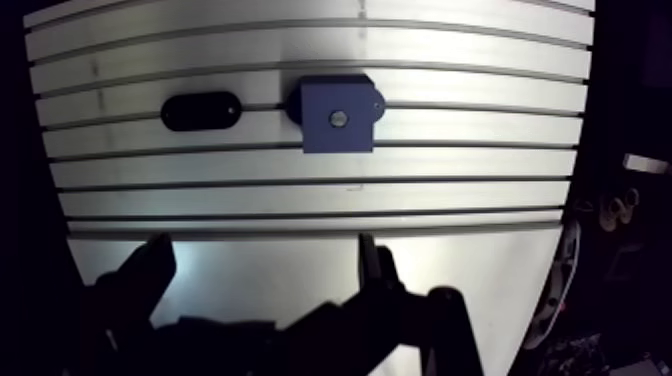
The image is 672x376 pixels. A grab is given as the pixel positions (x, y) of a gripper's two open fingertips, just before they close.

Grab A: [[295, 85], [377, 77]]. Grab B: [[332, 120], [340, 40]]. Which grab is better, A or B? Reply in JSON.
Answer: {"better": "A", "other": "finger_hits_object"}

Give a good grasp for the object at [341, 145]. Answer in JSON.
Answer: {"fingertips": [[295, 112], [377, 111]]}

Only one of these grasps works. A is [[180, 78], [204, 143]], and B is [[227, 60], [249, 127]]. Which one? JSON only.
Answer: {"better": "A", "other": "slips"}

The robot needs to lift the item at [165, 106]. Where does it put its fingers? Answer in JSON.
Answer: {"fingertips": [[199, 85], [202, 134]]}

